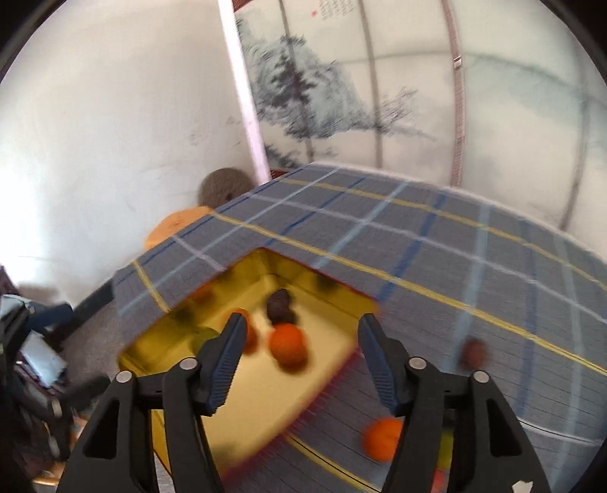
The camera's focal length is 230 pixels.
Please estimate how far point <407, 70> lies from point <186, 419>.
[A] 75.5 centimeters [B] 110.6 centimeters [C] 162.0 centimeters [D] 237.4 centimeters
B
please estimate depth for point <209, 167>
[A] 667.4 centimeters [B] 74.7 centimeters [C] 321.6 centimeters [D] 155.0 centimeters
D
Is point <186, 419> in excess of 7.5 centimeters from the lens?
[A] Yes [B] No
B
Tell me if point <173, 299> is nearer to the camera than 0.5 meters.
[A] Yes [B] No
A
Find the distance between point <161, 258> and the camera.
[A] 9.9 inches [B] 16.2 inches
B
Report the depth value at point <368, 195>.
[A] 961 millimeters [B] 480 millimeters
B
